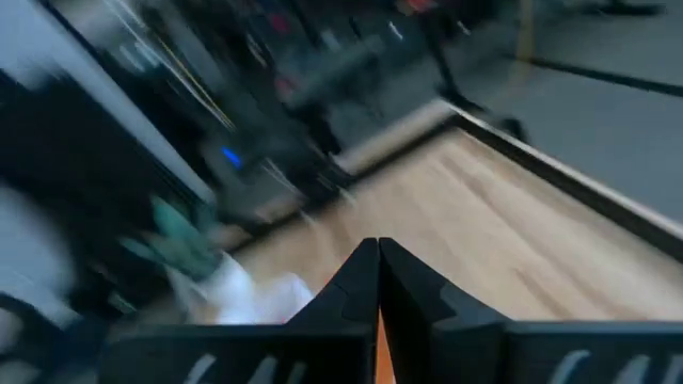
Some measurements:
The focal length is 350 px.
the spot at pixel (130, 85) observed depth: 318 centimeters
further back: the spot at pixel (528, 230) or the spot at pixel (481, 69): the spot at pixel (481, 69)
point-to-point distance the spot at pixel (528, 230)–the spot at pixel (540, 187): 10 centimeters
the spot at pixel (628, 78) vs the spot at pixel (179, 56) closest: the spot at pixel (628, 78)
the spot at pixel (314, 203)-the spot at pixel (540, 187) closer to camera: the spot at pixel (540, 187)
